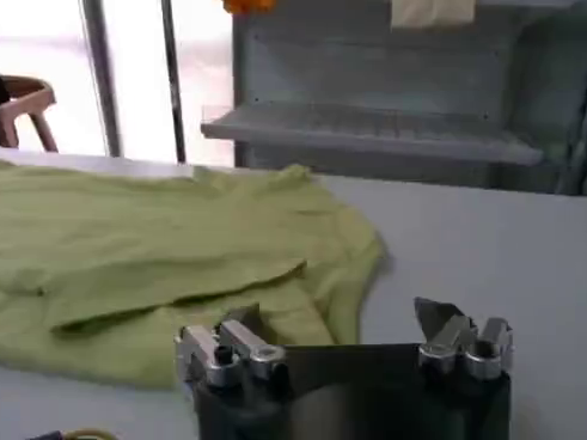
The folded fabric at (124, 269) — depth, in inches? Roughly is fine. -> 12 in
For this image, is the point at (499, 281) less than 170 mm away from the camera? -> No
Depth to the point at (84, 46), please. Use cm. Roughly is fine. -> 177 cm
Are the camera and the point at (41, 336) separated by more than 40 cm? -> No
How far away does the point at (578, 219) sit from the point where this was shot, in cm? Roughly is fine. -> 42 cm
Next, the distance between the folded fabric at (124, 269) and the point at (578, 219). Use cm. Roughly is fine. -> 46 cm
